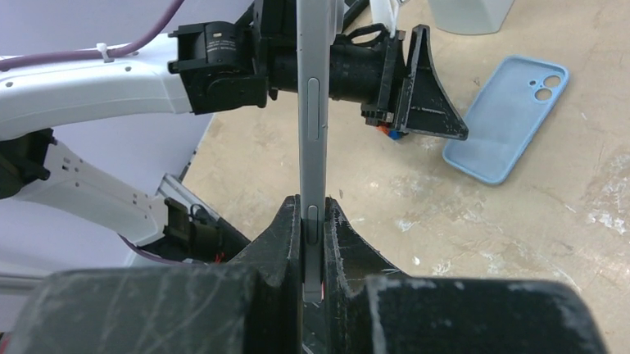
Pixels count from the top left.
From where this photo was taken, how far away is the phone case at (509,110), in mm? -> Depth: 411mm.
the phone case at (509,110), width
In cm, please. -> My estimate is 8cm.
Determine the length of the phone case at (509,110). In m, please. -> Probably 0.15m.
